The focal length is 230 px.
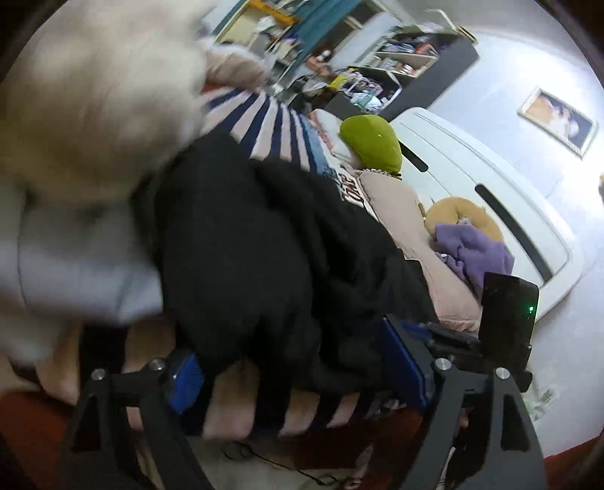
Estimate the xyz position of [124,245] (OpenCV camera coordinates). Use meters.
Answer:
(-0.101, -0.005, 0.103)

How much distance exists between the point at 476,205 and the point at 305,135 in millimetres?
796

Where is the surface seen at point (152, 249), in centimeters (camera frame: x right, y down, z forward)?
(-9.2, -0.3, 12.2)

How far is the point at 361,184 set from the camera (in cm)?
83.6

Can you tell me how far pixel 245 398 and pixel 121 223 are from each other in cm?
15.7

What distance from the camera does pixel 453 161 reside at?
0.947 meters

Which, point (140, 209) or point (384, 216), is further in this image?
point (384, 216)

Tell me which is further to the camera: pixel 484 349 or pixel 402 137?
pixel 402 137

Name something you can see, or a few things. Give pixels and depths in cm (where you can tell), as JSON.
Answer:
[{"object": "purple cloth", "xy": [472, 253], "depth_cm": 54.6}, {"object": "striped bed cover", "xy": [264, 124]}, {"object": "large black garment", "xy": [257, 249]}, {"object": "green cushion", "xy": [372, 141], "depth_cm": 90.9}]

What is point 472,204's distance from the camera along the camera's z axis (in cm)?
74.8

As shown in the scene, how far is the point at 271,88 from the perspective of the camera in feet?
5.396

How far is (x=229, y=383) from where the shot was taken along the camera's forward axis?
150 millimetres

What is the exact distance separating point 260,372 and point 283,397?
36mm

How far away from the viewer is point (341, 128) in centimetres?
101.1

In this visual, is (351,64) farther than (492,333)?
Yes

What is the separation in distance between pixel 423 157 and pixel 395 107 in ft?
2.021

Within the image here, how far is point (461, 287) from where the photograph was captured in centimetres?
50.6

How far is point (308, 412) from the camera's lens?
18.8 centimetres
